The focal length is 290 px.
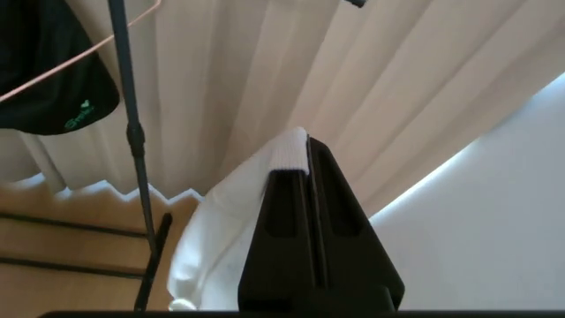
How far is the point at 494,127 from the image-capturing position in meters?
0.922

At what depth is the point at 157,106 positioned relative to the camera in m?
0.929

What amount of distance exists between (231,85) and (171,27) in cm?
22.8

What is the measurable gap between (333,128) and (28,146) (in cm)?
106.6

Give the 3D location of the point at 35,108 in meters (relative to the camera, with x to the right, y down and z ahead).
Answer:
(-0.533, -0.113, 0.621)

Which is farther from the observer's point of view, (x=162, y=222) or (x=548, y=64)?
(x=162, y=222)

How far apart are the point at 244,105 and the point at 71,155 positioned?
2.423 ft

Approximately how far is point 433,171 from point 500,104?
1.178ft

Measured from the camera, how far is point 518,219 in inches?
31.59

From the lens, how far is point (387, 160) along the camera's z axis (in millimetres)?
1152

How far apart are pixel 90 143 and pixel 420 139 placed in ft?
4.088

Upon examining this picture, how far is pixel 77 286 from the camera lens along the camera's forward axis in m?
1.101

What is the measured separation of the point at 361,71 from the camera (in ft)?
2.688

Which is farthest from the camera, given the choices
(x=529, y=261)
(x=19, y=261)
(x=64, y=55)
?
(x=19, y=261)

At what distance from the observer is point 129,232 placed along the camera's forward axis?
4.137ft

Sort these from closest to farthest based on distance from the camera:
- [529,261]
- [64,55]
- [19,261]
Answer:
[64,55], [529,261], [19,261]

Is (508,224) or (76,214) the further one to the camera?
(76,214)

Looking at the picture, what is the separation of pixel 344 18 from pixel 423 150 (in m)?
0.628

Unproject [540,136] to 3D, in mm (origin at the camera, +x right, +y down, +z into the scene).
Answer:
(726, -66, 789)

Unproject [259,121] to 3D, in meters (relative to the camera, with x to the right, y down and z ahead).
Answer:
(-0.070, -0.135, 1.007)

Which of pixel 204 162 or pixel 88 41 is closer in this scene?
pixel 88 41

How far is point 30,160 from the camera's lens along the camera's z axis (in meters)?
1.172

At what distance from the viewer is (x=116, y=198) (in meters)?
1.336
